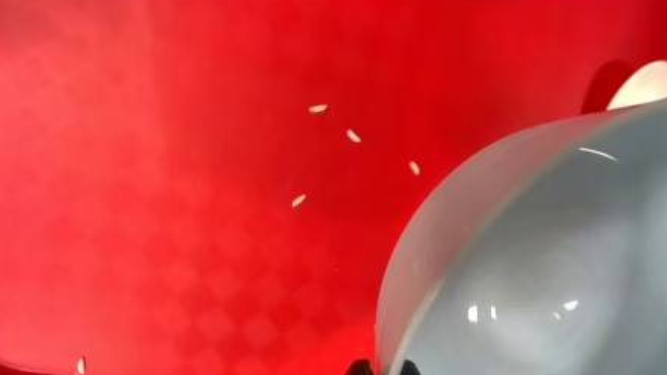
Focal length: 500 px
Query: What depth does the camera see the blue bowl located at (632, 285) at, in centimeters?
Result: 13.4
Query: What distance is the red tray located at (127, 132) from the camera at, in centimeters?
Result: 19.1
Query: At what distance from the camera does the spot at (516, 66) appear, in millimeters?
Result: 201
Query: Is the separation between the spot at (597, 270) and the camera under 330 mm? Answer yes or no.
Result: Yes
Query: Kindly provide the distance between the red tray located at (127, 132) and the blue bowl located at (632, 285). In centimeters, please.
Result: 17.8
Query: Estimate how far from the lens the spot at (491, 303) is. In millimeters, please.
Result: 133
